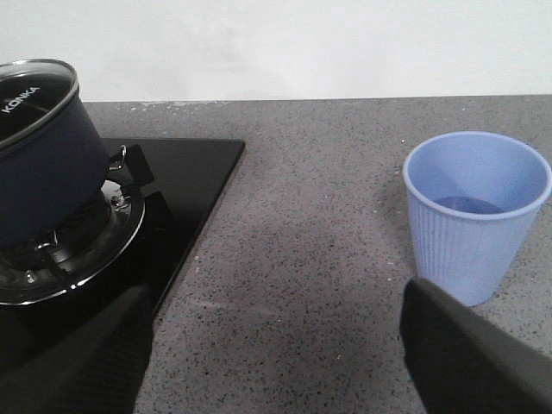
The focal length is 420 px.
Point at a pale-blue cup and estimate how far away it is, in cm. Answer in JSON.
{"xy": [479, 185], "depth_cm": 27.7}
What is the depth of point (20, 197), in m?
0.30
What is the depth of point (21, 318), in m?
0.36
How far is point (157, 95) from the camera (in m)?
0.61
